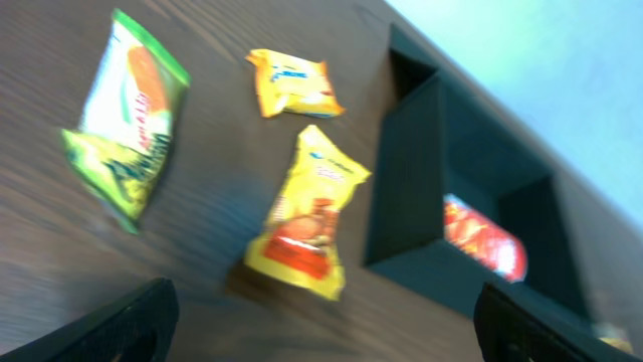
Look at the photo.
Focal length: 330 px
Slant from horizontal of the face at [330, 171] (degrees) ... 12
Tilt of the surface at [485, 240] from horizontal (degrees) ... 11
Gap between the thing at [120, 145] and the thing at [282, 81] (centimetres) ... 5.3
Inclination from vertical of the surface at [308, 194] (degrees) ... 45
